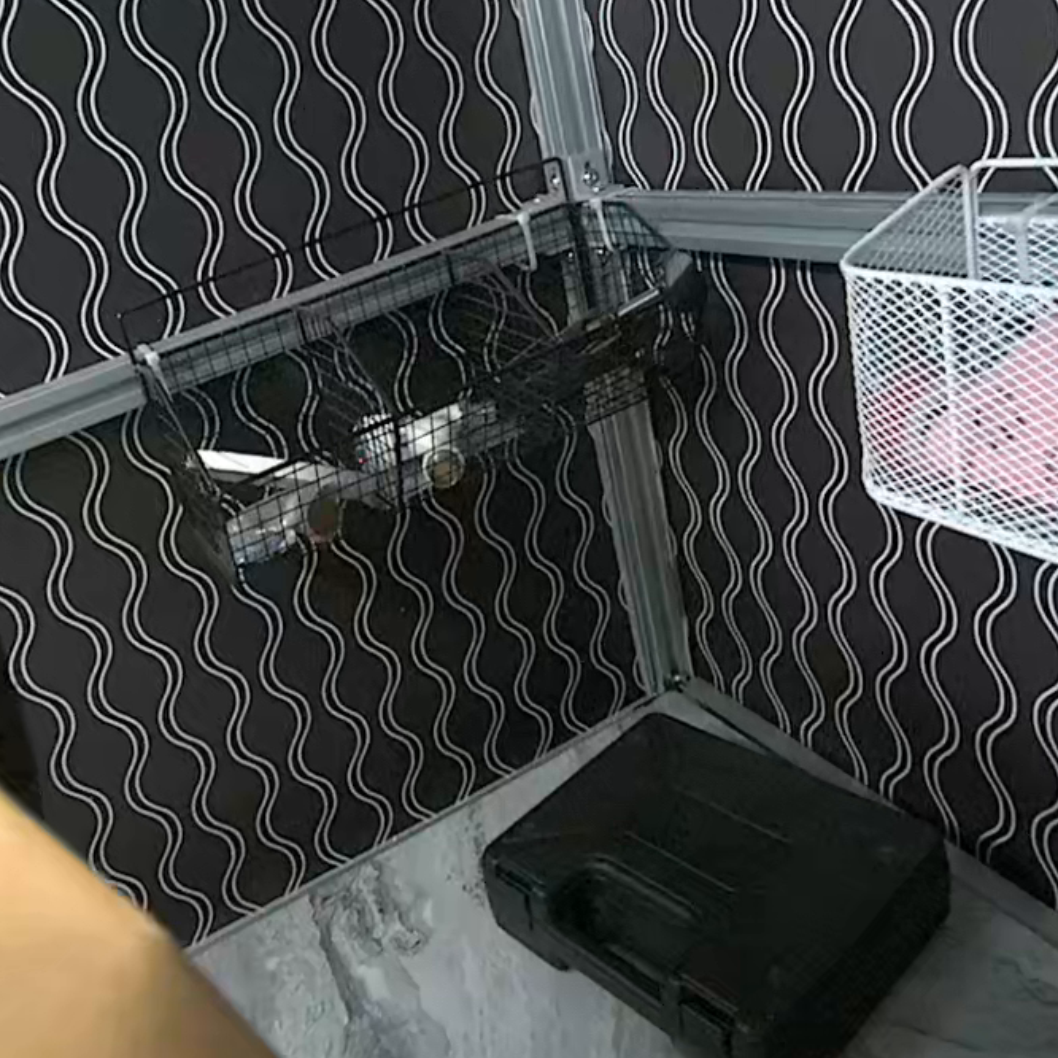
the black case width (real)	22.7 cm
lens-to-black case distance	64.6 cm
